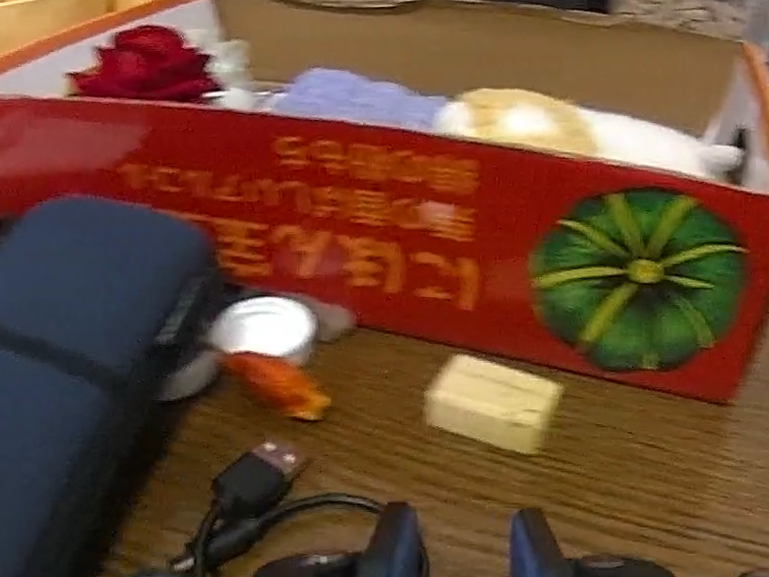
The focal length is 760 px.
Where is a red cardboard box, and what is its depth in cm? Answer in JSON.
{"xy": [379, 248], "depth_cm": 22.4}
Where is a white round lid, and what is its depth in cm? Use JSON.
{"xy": [262, 331], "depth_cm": 22.3}
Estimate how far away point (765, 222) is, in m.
0.185
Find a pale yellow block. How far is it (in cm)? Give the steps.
Position in the image: (493, 404)
Edges: (429, 384), (551, 423)
Size in the image = √((551 − 429)² + (423 − 384)²) = 128 px
Actual size ≈ 3.5 cm
Depth = focal length × actual size ÷ size in the image = 760 × 3.5 ÷ 128 = 20.8 cm
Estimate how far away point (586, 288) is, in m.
0.212
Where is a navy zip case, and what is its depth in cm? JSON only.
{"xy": [13, 405], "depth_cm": 15.5}
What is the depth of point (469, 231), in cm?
21.3
